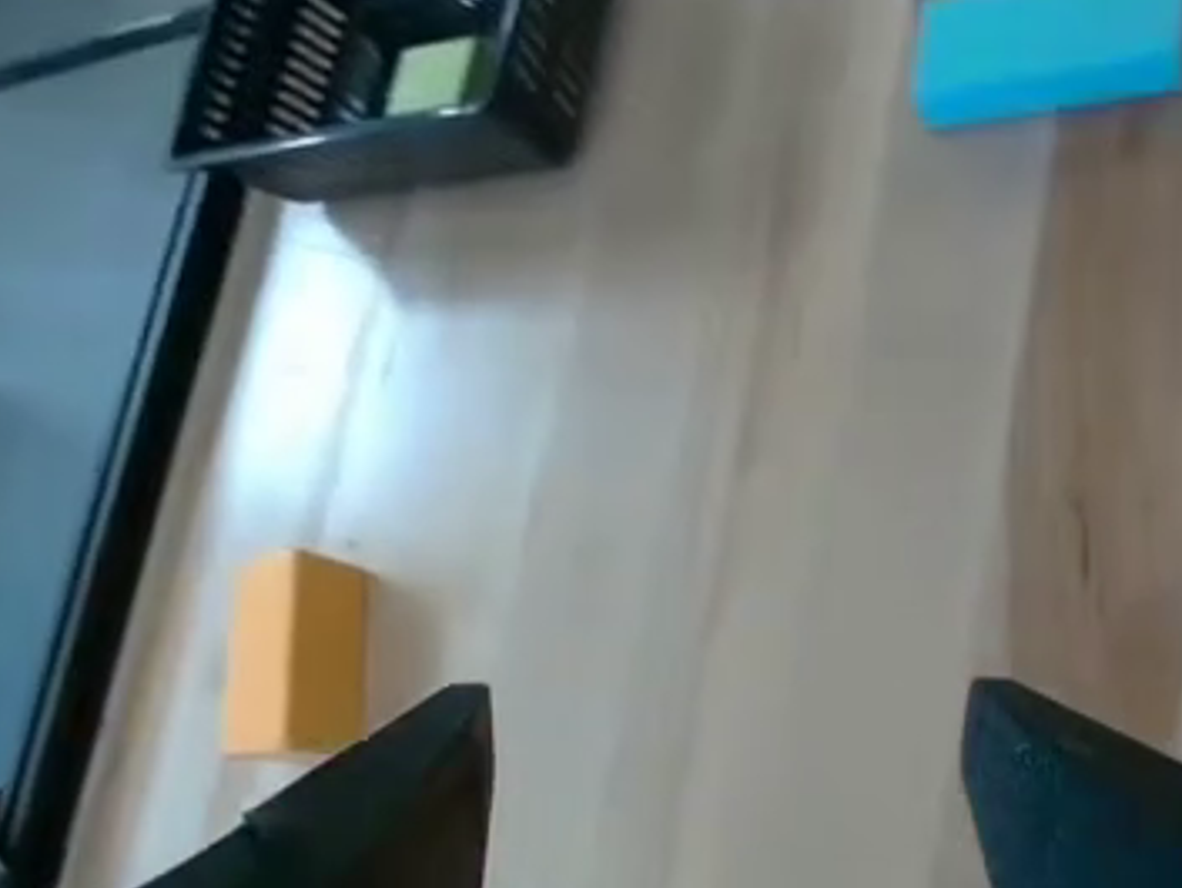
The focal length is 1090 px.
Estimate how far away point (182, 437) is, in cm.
42.6
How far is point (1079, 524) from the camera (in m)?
0.24
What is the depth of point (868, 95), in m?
0.29
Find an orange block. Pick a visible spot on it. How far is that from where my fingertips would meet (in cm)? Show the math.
Where the fingertips would meet: pixel (745, 739), depth ≈ 11.0 cm
Orange block: pixel (296, 645), depth ≈ 32.3 cm
Forward = object depth - fingertip depth = 32.3 - 11.0 = 21.3 cm
Right of the fingertips ≈ -11.4 cm
Down from the fingertips ≈ 0.9 cm
Total distance = √(forward² + right² + down²) = √(21.3² + (-11.4)² + 0.9²) = 24.2 cm
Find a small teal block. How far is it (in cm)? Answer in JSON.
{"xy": [1063, 38], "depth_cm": 24.9}
